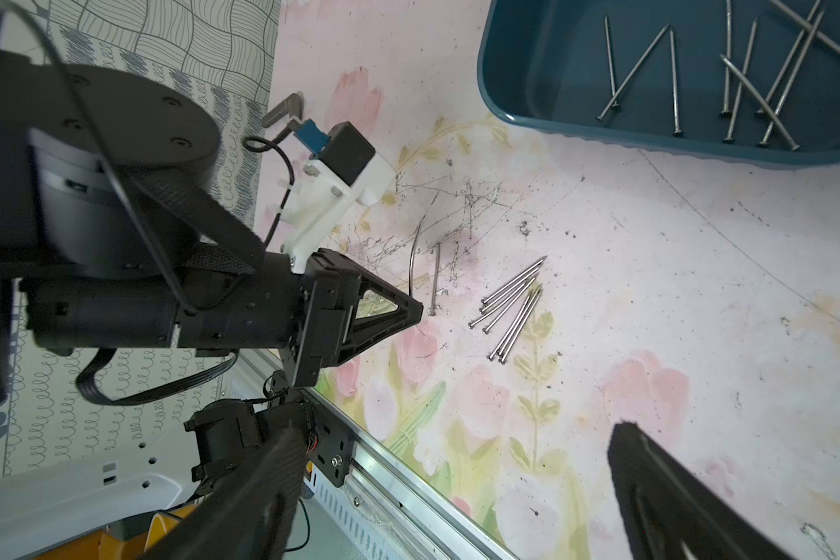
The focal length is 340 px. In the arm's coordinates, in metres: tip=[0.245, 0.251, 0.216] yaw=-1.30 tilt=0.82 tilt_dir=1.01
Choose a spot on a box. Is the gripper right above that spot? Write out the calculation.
Box: pixel (501, 84)
Where the gripper would land: (608, 349)
Error right in the picture ≈ -0.064 m
Error up in the picture ≈ 0.199 m
Picture right, in the arm's axes = (cos(yaw), sin(yaw)) = (cos(-1.30), sin(-1.30)) = (0.267, -0.964)
Picture up, in the arm's axes = (-sin(yaw), cos(yaw)) = (0.964, 0.267)
Move = error right · picture right + error up · picture up = -0.064 · (0.267, -0.964) + 0.199 · (0.964, 0.267) = (0.175, 0.115) m
Goal = tip + move = (0.245, 0.251) + (0.175, 0.115) = (0.420, 0.366) m
Length of the move = √(0.175² + 0.115²) = 0.209 m
Lined up (within 0.02 m)? 0.209 ≥ 0.02, so no
